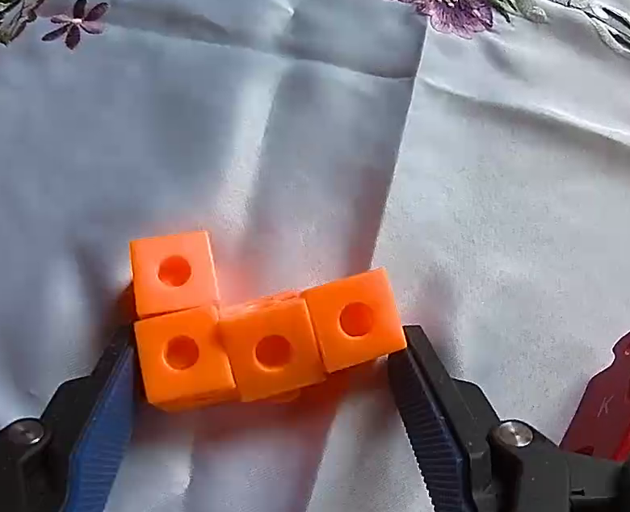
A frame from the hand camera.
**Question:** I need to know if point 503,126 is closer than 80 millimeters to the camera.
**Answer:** No

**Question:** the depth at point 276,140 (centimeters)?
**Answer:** About 15.0 centimeters

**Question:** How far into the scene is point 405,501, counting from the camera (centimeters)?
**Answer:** About 11.1 centimeters

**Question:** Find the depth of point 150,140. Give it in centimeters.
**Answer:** About 14.8 centimeters

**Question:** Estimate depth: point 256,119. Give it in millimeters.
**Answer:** About 153 millimeters

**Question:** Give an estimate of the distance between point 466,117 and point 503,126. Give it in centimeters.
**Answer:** About 1.4 centimeters

